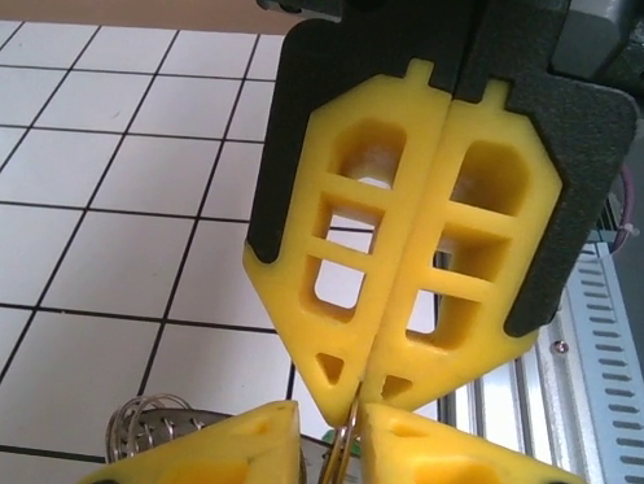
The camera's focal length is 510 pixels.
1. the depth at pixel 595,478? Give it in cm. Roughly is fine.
31 centimeters
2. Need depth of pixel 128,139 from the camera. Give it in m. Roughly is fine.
0.50 meters
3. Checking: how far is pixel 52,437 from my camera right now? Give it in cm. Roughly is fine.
33 centimeters
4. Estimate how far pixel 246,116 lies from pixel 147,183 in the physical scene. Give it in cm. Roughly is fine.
13 centimeters
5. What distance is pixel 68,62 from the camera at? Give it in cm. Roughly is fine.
58 centimeters
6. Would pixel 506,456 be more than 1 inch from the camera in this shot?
yes
